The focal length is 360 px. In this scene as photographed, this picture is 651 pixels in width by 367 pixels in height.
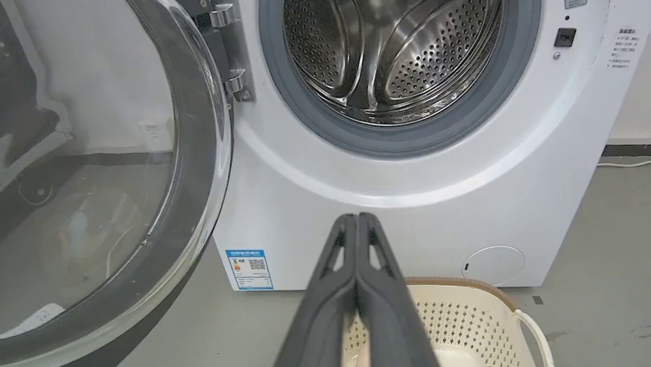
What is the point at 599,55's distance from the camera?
392mm

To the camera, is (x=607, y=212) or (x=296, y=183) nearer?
(x=296, y=183)

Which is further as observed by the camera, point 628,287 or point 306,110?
point 628,287

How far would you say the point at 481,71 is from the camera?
46.5 centimetres

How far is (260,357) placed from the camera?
606mm

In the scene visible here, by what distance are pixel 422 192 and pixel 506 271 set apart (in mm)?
243

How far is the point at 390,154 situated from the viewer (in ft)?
1.704

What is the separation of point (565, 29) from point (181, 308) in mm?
787

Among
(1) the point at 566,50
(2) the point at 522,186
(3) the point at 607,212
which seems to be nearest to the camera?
(1) the point at 566,50

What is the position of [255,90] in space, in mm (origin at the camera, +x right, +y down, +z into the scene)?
(-93, -122, 484)

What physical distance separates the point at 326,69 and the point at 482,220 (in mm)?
493

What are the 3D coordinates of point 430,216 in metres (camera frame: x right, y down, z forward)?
(0.167, 0.053, 0.549)

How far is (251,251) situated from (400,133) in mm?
329

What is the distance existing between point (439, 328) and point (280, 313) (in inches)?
11.78

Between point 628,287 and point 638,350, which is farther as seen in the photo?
point 628,287

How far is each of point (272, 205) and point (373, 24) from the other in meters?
0.465

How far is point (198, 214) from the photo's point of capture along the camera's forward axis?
13.19 inches

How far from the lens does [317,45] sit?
2.600 feet

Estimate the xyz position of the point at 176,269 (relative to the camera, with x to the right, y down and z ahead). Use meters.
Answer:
(-0.127, 0.074, 0.309)

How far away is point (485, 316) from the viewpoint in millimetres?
514

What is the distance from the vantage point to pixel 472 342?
545 millimetres

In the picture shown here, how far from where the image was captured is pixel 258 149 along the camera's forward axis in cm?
52.0

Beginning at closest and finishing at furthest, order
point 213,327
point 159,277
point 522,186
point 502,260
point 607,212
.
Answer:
point 159,277
point 522,186
point 502,260
point 213,327
point 607,212
